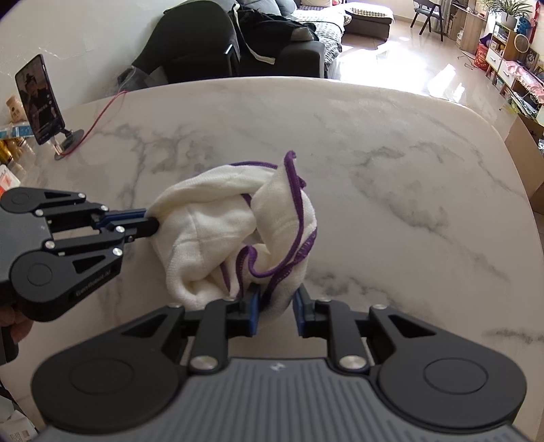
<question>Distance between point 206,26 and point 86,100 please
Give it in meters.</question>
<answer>About 0.491 meters.</answer>
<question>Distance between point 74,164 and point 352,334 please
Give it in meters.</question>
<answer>About 0.421 meters.</answer>
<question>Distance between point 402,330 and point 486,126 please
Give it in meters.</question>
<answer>About 0.358 meters.</answer>
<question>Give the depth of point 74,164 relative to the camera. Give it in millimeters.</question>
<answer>Approximately 285 millimeters.</answer>
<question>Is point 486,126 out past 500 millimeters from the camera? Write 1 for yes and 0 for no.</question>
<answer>0</answer>
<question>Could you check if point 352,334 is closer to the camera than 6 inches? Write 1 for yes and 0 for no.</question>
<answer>1</answer>
